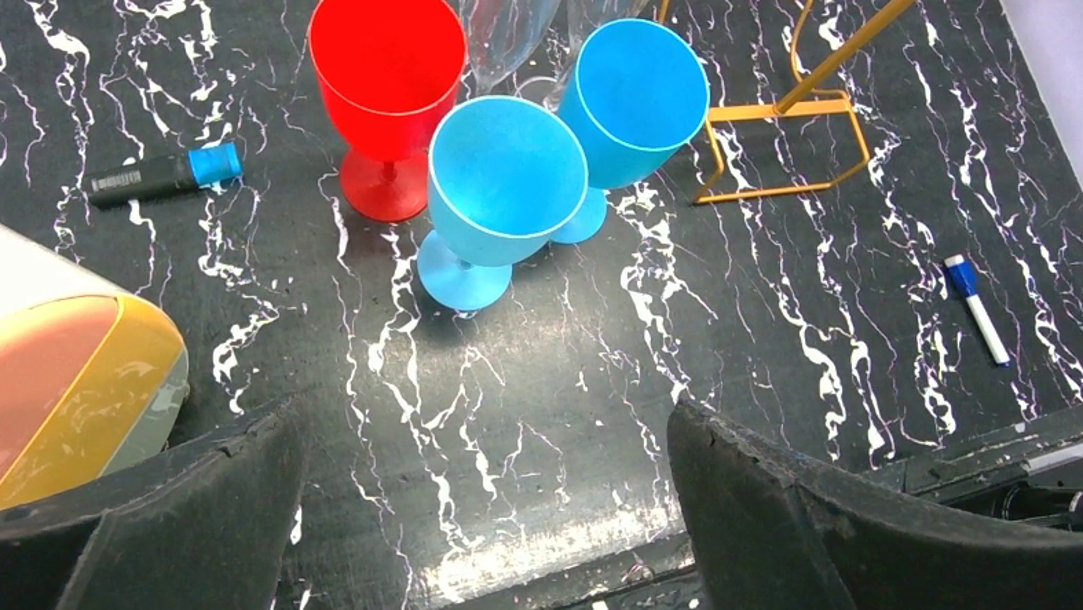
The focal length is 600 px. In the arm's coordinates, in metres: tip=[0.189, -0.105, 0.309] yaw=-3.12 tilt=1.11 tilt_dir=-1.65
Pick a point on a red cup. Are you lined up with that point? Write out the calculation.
Red cup: at (388, 44)
Spot straight below the gripper: (410, 447)
Error right in the image ≈ -0.030 m
Error up in the image ≈ 0.234 m
Image right, in the arm's axes = (cos(yaw), sin(yaw)) = (cos(-3.12), sin(-3.12)) = (-1.000, -0.022)
Image up, in the arm's axes = (-sin(yaw), cos(yaw)) = (0.022, -1.000)
Move = error right × image right + error up × image up = -0.030 × (-1.000, -0.022) + 0.234 × (0.022, -1.000) = (0.035, -0.233) m
New position = tip + move = (0.189, -0.105) + (0.035, -0.233) = (0.224, -0.338) m
Length of the move = √(0.035² + (-0.233)²) = 0.236 m
Lined up (within 0.02 m)? 0.236 ≥ 0.02, so no
